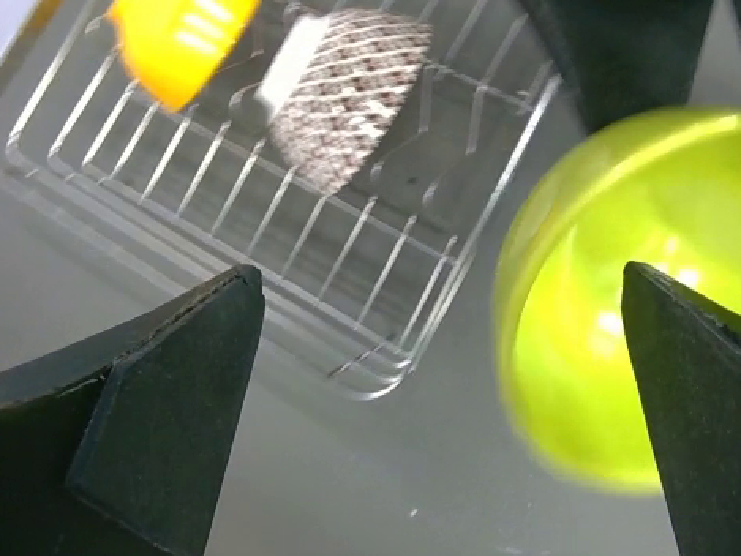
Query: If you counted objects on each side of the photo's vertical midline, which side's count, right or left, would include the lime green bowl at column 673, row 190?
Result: right
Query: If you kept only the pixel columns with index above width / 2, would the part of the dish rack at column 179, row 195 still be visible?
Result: no
